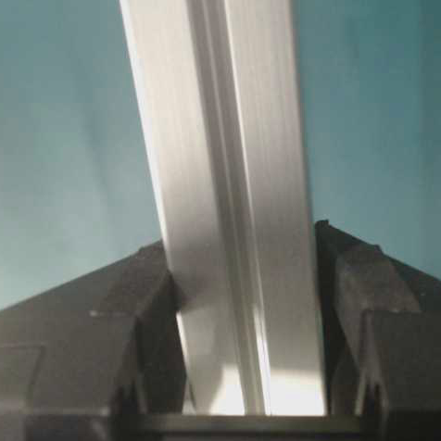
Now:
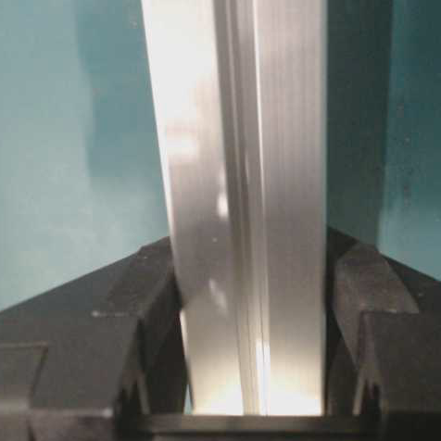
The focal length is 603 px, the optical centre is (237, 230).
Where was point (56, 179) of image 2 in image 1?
hidden
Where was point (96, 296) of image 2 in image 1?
on the gripper
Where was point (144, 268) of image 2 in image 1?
on the gripper
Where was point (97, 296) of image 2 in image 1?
on the gripper
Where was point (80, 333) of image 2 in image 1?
on the gripper
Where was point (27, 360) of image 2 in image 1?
on the gripper
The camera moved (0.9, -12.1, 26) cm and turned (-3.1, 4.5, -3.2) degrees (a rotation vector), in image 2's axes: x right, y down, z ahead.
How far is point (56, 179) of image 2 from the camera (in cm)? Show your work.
Same point in image 1: hidden, so can't triangulate
Depth by eye ≈ 16.6 cm
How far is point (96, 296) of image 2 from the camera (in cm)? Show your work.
Same point in image 1: it moves with the camera, so can't triangulate
Depth by eye ≈ 10.0 cm
